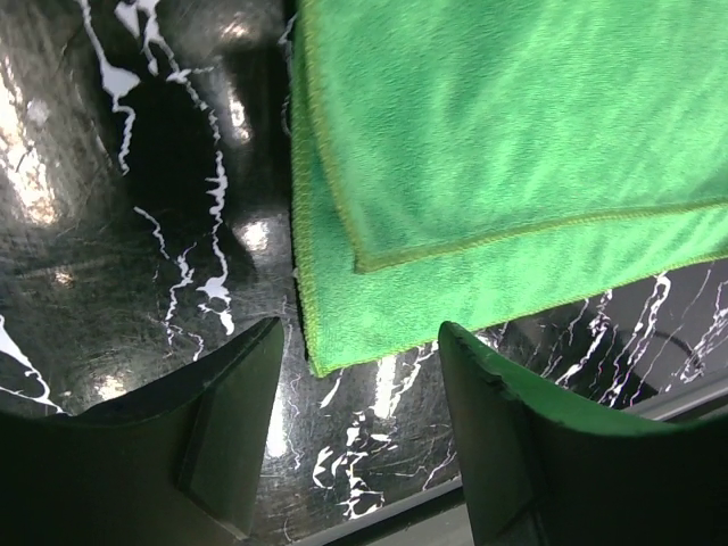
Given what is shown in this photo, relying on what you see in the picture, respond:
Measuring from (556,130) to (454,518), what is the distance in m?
0.302

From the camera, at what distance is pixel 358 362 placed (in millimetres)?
201

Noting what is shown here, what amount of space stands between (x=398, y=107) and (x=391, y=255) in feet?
0.175

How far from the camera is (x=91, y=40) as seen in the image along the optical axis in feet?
0.350

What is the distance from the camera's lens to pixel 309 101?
12.6 centimetres

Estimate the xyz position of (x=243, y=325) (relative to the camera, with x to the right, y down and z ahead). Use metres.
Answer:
(-0.047, 0.019, 0.170)

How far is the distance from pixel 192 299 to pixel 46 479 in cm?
11.2

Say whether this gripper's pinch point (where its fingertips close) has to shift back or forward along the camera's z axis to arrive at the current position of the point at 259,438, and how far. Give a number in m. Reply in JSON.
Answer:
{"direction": "back", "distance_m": 0.022}

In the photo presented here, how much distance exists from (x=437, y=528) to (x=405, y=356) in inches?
7.95

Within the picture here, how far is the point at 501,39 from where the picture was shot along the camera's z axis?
0.471 feet

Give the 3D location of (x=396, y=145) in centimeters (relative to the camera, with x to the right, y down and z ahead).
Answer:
(1.0, -4.5, 15.0)

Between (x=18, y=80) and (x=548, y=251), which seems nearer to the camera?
(x=18, y=80)

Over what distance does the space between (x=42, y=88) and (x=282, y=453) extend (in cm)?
17.9

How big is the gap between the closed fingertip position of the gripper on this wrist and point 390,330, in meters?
0.051

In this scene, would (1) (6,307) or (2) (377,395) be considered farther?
(2) (377,395)

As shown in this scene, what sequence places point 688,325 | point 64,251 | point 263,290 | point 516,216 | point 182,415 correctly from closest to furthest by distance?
point 182,415, point 64,251, point 263,290, point 516,216, point 688,325

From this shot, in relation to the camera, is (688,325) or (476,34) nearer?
(476,34)

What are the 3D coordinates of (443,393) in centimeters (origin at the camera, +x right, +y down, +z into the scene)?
(4.3, 6.5, 24.9)

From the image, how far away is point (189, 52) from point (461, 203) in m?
0.108

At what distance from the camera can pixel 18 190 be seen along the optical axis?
117mm

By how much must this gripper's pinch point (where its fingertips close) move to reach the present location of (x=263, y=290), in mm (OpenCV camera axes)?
(-36, -14, 16)

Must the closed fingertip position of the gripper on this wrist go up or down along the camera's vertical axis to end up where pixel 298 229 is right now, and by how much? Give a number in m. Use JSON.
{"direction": "up", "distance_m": 0.036}

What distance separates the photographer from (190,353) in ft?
0.545

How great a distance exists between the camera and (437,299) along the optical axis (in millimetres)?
201

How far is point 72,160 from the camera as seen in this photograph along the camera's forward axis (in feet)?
0.388

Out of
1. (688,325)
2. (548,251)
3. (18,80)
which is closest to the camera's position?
(18,80)

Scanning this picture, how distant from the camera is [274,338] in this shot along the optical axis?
0.485 ft
